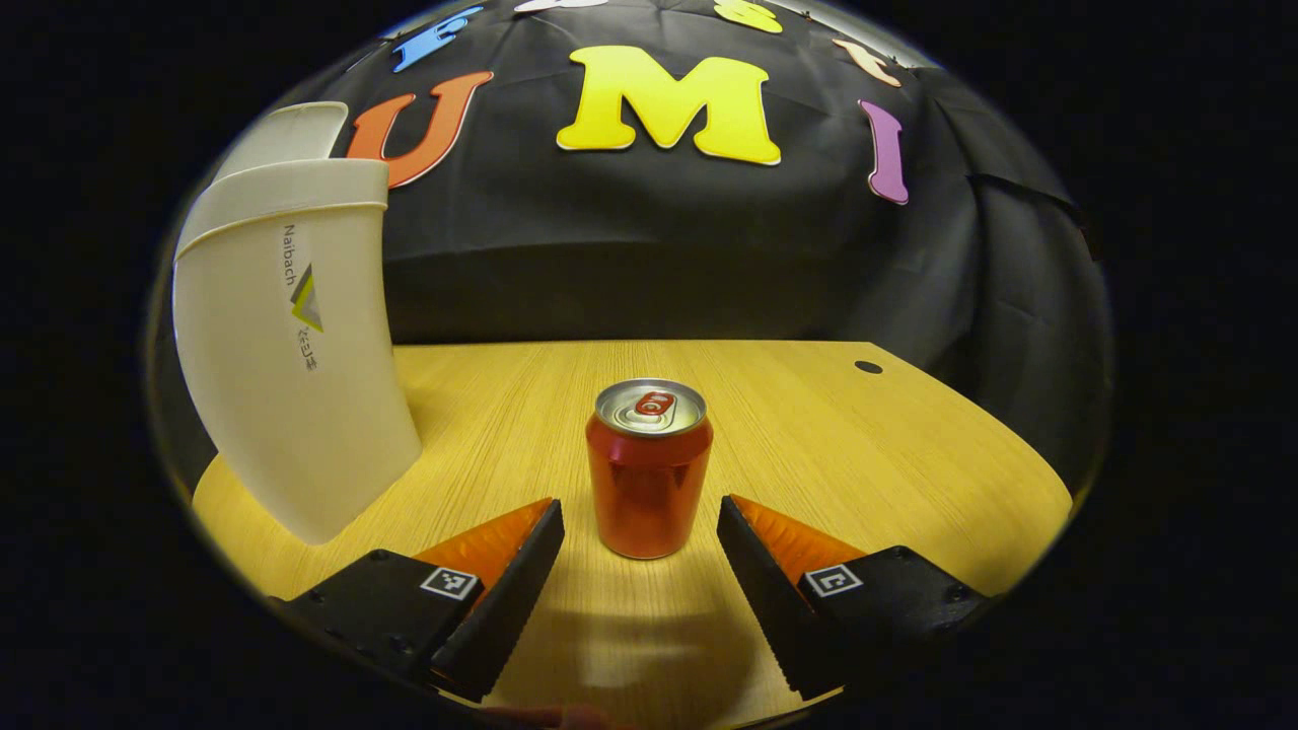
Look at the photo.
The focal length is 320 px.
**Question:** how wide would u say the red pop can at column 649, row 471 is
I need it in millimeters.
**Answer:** 57 mm

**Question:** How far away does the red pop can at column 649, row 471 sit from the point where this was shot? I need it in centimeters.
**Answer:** 13.7 cm

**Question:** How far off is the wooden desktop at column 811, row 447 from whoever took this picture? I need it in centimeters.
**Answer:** 28.9 cm

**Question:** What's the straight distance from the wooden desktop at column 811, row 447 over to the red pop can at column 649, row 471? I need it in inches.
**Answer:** 8.9 in

